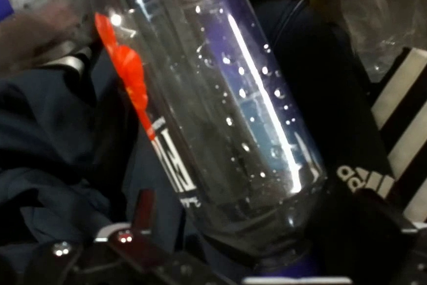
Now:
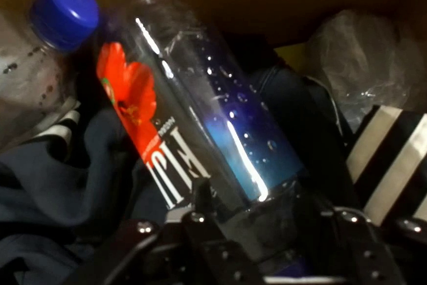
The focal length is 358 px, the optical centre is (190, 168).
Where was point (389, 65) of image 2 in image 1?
[412, 13]
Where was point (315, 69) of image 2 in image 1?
[336, 15]
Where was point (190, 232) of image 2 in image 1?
on the gripper
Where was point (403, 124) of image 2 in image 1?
out of view
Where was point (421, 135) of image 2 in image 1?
out of view
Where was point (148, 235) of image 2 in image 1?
on the gripper
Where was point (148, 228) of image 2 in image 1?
on the gripper
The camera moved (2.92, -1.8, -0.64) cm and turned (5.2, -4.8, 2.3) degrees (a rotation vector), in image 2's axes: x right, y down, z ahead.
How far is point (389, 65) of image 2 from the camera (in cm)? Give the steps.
Same point in image 1: (412, 13)
Lens distortion: small
Corrected for the turn = (412, 13) rotated by (-5.2, 4.8, -2.3) degrees = (441, 33)
Parallax in x = 441 - 389 = 52 px
Pixels from centre = 441 - 190 = 251 px
Depth = (focal length × move right - pixels from centre × move ahead) / parallax = (358 × 2.92 - 251 × (-0.64)) / 52 = (1045.36 - (-160.64)) / 52 = 1206 / 52 = 23.2 cm
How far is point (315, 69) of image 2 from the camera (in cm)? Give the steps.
Same point in image 1: (336, 15)
Lens distortion: small
Corrected for the turn = (336, 15) rotated by (-5.2, 4.8, -2.3) degrees = (361, 41)
Parallax in x = 361 - 315 = 46 px
Pixels from centre = 361 - 190 = 171 px
Depth = (focal length × move right - pixels from centre × move ahead) / parallax = (358 × 2.92 - 171 × (-0.64)) / 46 = (1045.36 - (-109.44)) / 46 = 1154.8 / 46 = 25.1 cm
